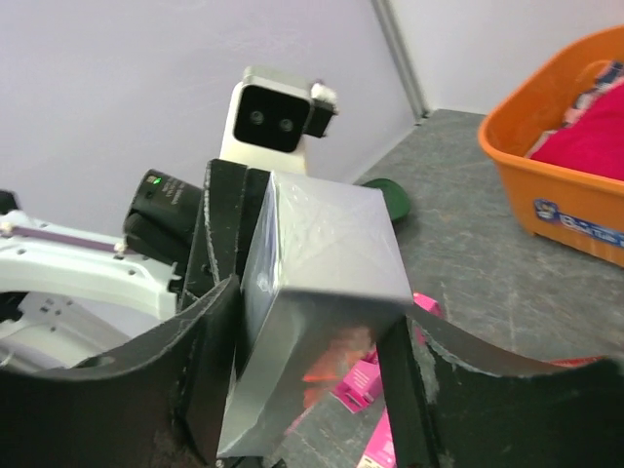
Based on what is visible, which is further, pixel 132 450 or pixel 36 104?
pixel 36 104

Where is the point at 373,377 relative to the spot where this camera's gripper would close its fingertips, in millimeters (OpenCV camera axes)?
(83, 161, 334)

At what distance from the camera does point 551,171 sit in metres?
0.396

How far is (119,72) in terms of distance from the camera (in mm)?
632

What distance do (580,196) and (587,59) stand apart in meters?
0.270

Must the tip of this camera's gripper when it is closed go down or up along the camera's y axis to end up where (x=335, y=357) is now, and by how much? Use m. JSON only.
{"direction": "down", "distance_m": 0.019}

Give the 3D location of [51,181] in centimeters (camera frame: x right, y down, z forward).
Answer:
(-43.9, -9.0, 64.0)

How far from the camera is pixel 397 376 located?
10.7 cm

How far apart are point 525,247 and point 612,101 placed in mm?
214

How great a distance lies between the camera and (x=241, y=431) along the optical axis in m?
0.170

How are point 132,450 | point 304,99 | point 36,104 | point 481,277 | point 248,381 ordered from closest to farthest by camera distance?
point 132,450 → point 248,381 → point 304,99 → point 481,277 → point 36,104

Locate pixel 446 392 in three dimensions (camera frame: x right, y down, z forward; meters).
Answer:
(0.025, 0.029, 0.069)

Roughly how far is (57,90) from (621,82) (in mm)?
825

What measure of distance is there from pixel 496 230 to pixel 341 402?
1.127 feet

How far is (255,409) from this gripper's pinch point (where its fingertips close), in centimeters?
5.2

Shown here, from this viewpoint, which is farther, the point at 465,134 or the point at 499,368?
the point at 465,134

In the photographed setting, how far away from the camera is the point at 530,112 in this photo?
1.773ft

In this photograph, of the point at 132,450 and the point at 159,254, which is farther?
the point at 159,254

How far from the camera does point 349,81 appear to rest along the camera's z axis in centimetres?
84.4

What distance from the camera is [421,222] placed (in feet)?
2.204

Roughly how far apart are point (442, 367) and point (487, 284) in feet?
1.679

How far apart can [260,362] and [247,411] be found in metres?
0.045

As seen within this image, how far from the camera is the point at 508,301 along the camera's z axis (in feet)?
1.631

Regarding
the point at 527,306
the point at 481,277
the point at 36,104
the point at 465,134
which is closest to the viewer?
the point at 527,306

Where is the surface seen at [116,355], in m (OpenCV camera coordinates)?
(-0.040, 0.025, 0.078)

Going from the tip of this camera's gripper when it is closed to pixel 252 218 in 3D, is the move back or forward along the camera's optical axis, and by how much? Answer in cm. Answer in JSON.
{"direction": "forward", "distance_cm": 5.4}

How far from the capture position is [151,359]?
0.075m
